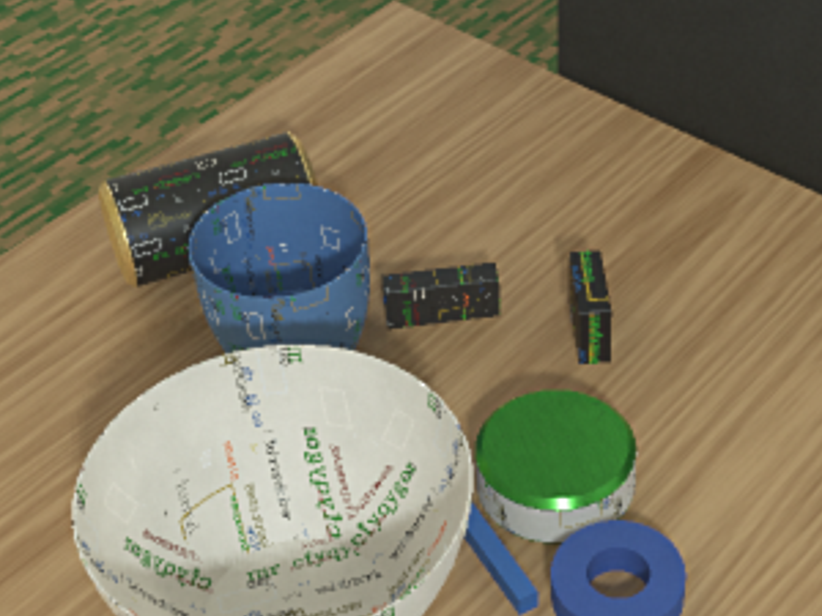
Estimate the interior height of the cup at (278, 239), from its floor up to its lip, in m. 0.07
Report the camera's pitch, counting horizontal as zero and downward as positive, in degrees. 43
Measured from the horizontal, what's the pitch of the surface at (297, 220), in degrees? 87
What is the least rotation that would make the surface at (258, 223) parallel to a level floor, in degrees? 87
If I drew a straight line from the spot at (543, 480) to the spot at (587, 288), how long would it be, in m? 0.14
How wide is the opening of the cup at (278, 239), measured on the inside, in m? 0.10
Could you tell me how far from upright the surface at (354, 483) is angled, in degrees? 31
